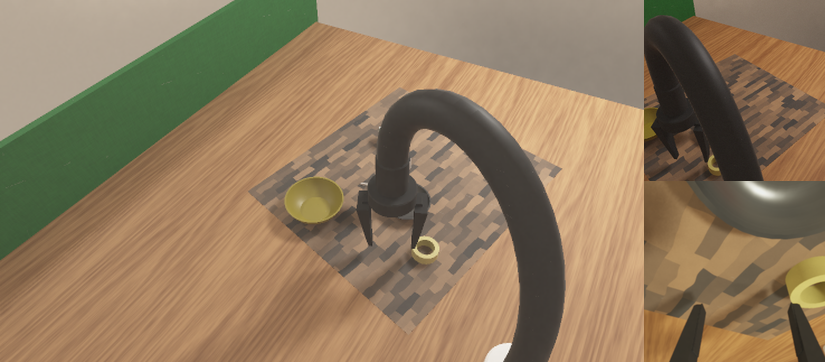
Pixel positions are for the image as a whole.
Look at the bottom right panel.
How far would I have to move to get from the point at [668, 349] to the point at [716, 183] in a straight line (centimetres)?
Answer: 29.0 centimeters
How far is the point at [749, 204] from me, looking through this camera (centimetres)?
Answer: 8.4 centimeters
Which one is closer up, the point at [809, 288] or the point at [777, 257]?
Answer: the point at [777, 257]
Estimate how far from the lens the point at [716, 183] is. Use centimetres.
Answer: 7.4 centimeters
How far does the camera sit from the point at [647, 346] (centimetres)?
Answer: 27.0 centimeters
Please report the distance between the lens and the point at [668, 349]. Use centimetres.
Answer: 28.2 centimeters
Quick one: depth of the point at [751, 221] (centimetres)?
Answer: 8.4 centimeters
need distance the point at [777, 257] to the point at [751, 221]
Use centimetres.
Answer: 5.0 centimeters
